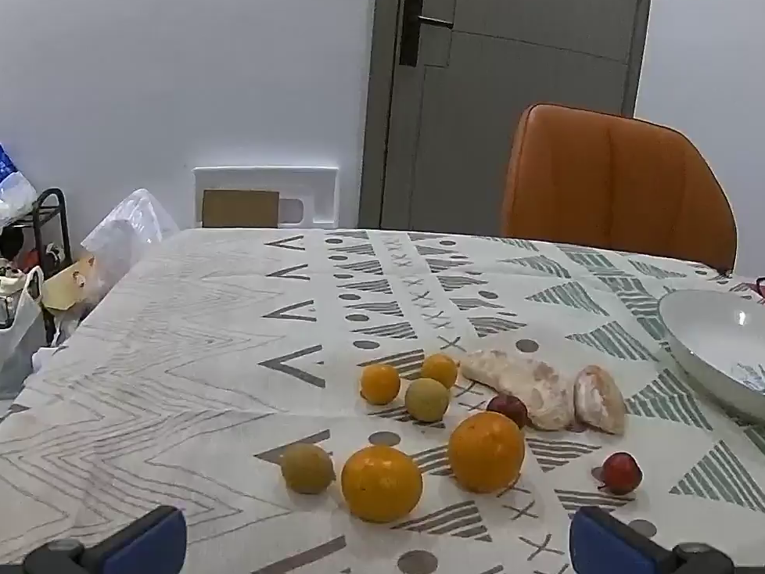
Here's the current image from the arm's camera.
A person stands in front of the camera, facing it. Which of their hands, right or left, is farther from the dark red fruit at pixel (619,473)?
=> right
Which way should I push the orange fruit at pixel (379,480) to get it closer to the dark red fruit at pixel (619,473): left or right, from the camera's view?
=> right
